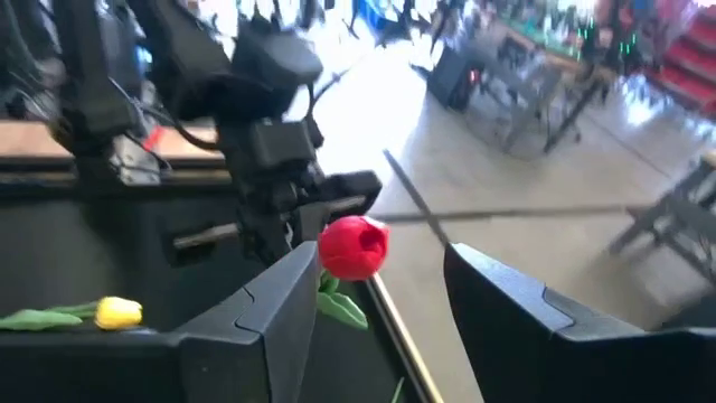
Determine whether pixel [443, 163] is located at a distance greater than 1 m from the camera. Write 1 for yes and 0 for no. 1
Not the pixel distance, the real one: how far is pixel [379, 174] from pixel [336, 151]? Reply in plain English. Close to 0.32 m.
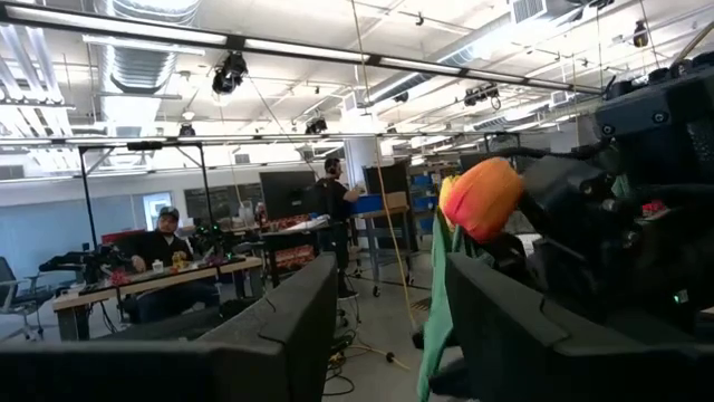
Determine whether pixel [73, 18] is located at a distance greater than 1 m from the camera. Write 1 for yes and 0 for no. 1
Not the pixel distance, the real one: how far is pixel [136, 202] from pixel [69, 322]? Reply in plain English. Close to 2.94 m.
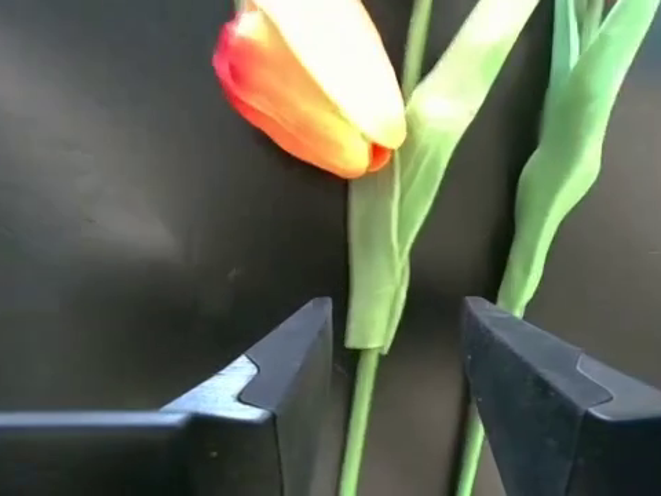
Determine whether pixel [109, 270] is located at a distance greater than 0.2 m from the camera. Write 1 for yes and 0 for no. 0
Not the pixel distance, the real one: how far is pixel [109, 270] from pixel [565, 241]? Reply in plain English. Close to 0.13 m.
